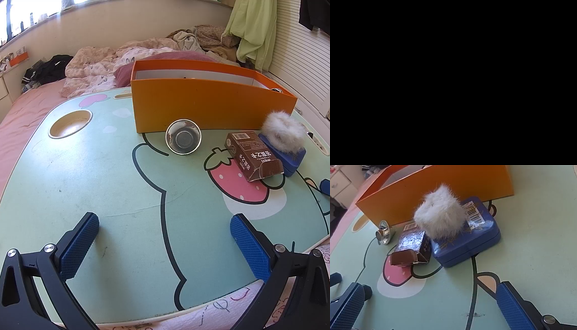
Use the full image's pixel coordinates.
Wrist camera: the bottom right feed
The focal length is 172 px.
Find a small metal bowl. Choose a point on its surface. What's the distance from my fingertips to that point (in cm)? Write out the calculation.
Where the fingertips would meet: pixel (431, 283), depth ≈ 12.9 cm
Small metal bowl: pixel (384, 232), depth ≈ 25.7 cm
Ahead = object depth − fingertip depth = 25.7 − 12.9 = 12.8 cm
Right of the fingertips ≈ -7.1 cm
Down from the fingertips ≈ -4.2 cm
Total distance = √(ahead² + right² + down²) = √(12.8² + (-7.1)² + (-4.2)²) = 15.2 cm
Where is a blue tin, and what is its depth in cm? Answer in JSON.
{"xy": [469, 239], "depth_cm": 14.3}
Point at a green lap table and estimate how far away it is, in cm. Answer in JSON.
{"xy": [555, 241], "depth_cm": 11.4}
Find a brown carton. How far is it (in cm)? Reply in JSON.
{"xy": [413, 246], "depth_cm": 18.1}
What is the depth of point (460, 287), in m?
0.140
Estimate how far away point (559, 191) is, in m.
0.139
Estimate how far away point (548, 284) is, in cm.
9.7
